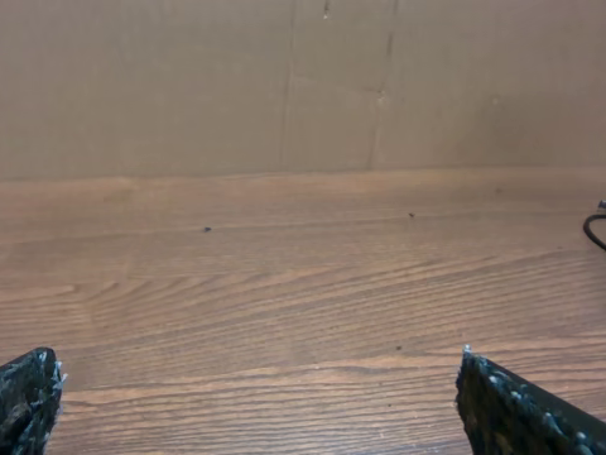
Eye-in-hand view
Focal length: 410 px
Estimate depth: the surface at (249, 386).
Approximately 29.3 cm.
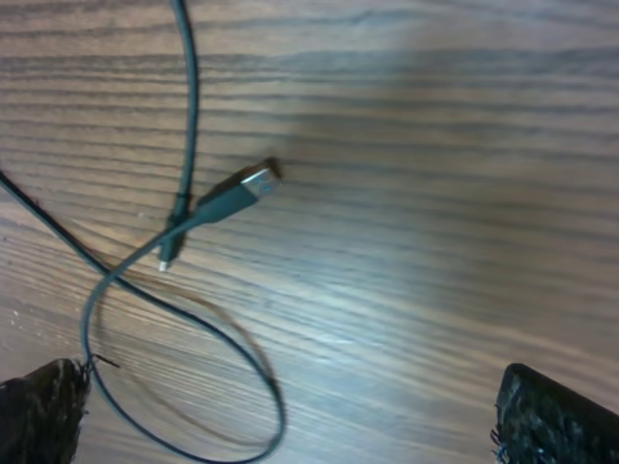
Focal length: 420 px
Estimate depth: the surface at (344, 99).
Approximately 16.4 cm.
